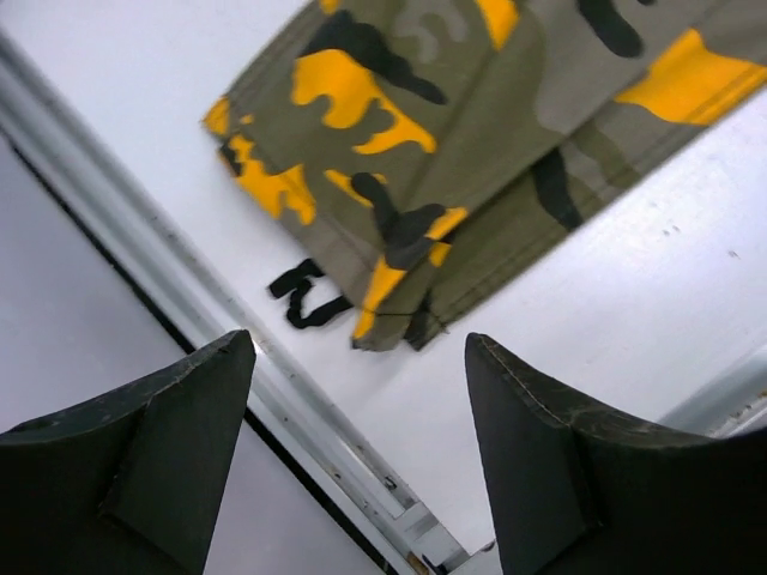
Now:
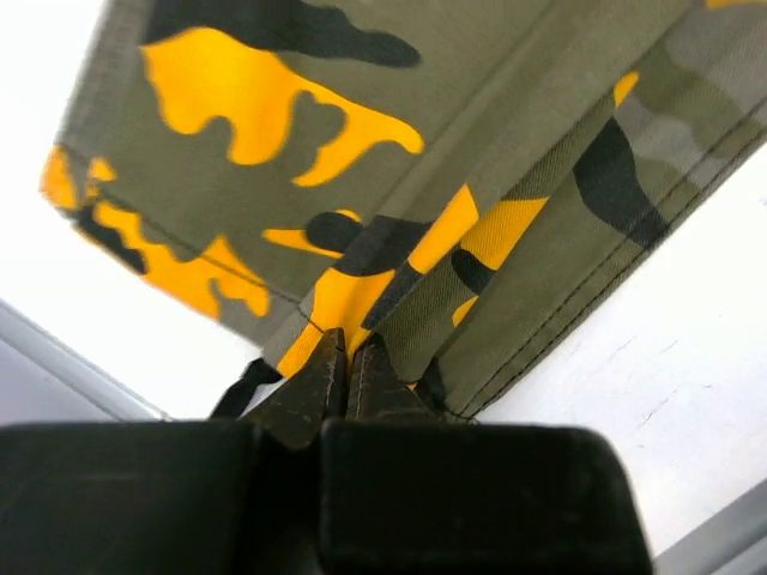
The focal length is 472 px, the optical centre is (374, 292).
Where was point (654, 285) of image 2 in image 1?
[599, 275]
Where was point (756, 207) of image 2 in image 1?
[660, 236]
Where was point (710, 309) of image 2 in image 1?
[630, 296]
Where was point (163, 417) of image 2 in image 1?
[251, 318]
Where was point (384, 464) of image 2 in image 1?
on the gripper
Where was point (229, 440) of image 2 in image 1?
on the gripper
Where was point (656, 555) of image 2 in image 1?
on the gripper
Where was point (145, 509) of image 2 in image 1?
on the gripper
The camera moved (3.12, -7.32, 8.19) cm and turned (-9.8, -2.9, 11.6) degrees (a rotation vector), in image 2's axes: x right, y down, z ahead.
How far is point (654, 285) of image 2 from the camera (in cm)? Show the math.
Match in image 1: (599, 275)
Lens distortion: small
Without the rotation = (599, 275) rotated by (9.8, 2.9, -11.6) degrees = (619, 141)
Disparity in y = 141 − 285 = -144 px
Pixels from centre = 141 − 292 = -151 px
Depth = (focal length × move down − pixels from centre × move ahead) ÷ disparity = (472 × (-7.32) − (-151) × 8.19) ÷ (-144) = (-3455.04 − (-1236.69)) ÷ (-144) = -2218.35 ÷ (-144) = 15.4 cm
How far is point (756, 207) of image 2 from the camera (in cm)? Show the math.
Match in image 1: (660, 236)
Lens distortion: small
Without the rotation = (660, 236) rotated by (9.8, 2.9, -11.6) degrees = (681, 84)
Disparity in y = 84 − 207 = -123 px
Pixels from centre = 84 − 292 = -208 px
Depth = (focal length × move down − pixels from centre × move ahead) ÷ disparity = (472 × (-7.32) − (-208) × 8.19) ÷ (-123) = (-3455.04 − (-1703.52)) ÷ (-123) = -1751.52 ÷ (-123) = 14.2 cm
